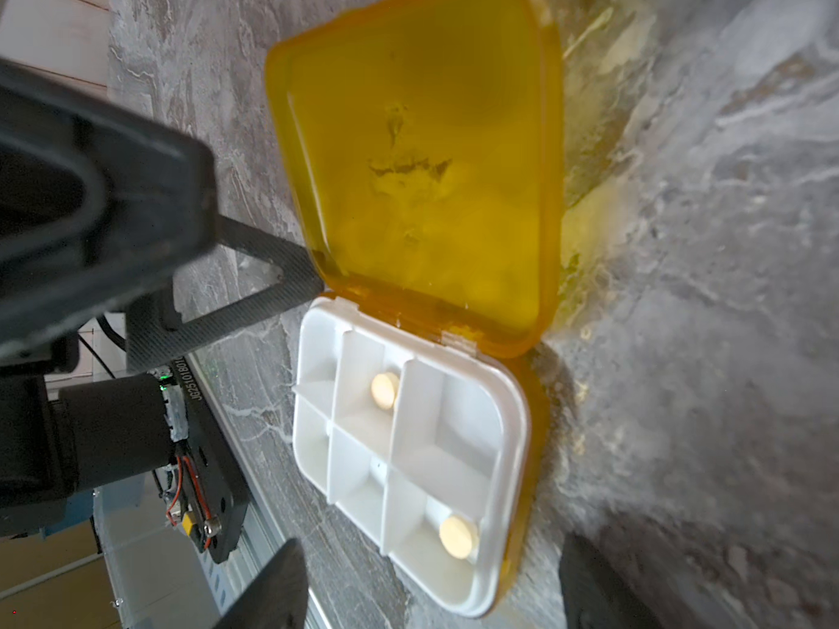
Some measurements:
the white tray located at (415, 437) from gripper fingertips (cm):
3.2
